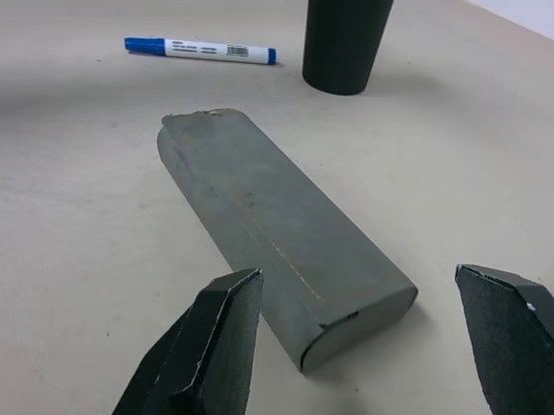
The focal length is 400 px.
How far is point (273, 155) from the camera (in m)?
0.20
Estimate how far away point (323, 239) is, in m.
0.17
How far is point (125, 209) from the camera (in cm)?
19.6
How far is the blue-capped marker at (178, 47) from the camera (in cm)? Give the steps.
Real size ≈ 12.3 cm
Edge pixels: (124, 43), (275, 56)
Apparent size = √((275 - 124)² + (56 - 43)²) = 152 px
Depth = focal length · real size / apparent size = 400 · 12.3 / 152 = 32.4 cm
